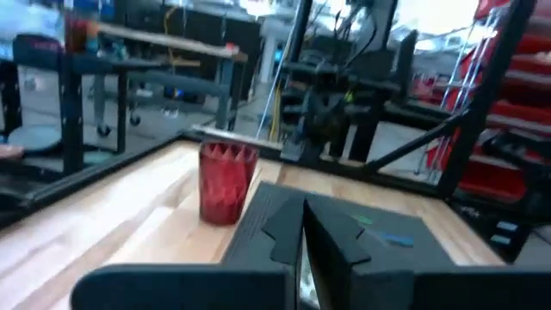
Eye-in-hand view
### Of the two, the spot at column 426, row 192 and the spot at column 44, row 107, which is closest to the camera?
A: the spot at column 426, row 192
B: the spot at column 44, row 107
A

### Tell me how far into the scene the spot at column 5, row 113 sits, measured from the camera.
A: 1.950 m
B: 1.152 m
A

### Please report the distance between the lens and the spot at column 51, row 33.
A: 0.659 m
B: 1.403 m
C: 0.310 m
B

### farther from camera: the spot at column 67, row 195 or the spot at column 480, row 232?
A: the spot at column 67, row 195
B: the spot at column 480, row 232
B

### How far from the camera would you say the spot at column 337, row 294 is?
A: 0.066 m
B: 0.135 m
A

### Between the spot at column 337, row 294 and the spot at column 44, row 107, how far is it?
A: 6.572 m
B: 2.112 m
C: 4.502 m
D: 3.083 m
D

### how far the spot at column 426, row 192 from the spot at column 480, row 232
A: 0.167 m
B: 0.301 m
A

